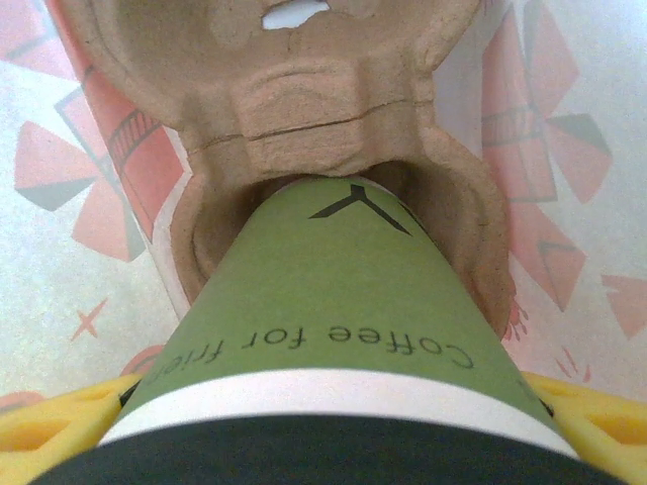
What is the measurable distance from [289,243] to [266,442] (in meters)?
0.046

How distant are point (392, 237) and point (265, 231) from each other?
3.0 centimetres

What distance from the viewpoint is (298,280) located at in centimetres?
7.0

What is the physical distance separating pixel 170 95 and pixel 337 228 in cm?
6.2

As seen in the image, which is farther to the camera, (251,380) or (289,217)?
(289,217)

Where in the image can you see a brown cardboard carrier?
[335,111]

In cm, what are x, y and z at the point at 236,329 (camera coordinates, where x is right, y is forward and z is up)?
(-1.3, 6.1, -1.3)

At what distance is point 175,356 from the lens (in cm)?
6.4

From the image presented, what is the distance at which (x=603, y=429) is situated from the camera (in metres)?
0.064

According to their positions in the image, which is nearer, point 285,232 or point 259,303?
point 259,303

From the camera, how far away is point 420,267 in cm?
7.9

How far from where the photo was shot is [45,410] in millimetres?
71

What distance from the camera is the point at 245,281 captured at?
7.5 centimetres

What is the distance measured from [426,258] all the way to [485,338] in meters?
0.023

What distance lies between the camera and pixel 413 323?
0.061 m

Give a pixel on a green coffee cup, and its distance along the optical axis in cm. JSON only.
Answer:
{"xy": [324, 303], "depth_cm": 6.3}

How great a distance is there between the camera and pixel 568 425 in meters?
0.066

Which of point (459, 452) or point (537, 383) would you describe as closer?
point (459, 452)

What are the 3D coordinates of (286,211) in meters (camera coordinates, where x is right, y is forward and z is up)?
(-0.008, 0.101, 0.008)
